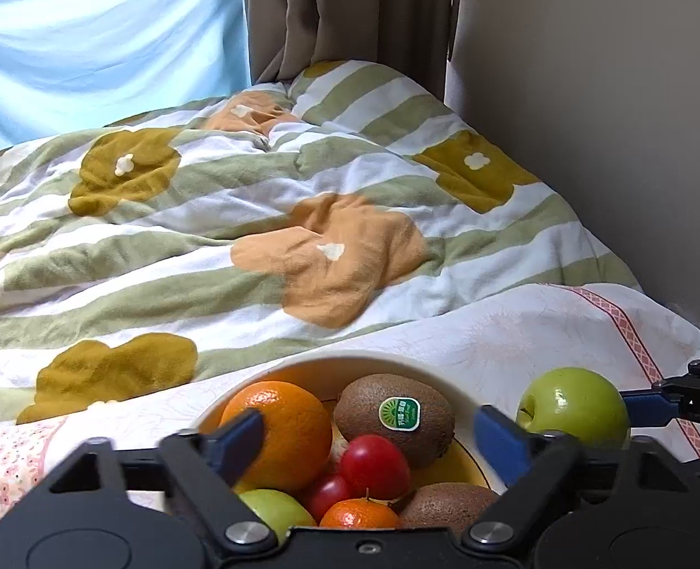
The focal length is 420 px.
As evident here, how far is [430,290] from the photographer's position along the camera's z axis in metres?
0.571

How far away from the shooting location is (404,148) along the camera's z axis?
2.806 ft

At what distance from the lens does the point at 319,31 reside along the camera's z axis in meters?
0.910

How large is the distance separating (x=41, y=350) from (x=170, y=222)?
29.9 centimetres

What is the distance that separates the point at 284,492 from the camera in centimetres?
18.2

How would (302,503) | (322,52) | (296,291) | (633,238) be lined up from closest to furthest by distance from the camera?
(302,503) → (296,291) → (633,238) → (322,52)

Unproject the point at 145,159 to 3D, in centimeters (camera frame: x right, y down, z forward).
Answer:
(-39.1, -24.5, 70.2)

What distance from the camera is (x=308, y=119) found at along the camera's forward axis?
94.0cm

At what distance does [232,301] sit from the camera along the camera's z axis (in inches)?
20.83

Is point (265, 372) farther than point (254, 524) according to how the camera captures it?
Yes

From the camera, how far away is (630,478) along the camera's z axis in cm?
6.6

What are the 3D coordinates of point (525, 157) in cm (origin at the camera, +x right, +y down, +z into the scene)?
(46.3, -35.1, 100.9)

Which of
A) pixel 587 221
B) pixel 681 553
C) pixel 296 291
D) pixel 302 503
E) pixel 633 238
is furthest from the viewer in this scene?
pixel 587 221

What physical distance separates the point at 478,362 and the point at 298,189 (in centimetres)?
49.1

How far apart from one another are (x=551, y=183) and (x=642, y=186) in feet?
0.907

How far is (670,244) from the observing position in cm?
65.2

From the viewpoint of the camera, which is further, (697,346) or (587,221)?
(587,221)

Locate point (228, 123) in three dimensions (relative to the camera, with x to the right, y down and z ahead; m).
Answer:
(-0.275, -0.365, 0.860)

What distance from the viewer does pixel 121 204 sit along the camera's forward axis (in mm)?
657

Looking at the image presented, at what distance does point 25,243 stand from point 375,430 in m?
0.773

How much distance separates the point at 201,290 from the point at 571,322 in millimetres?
444

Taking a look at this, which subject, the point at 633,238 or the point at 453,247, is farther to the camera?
the point at 633,238

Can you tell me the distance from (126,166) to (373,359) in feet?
2.329
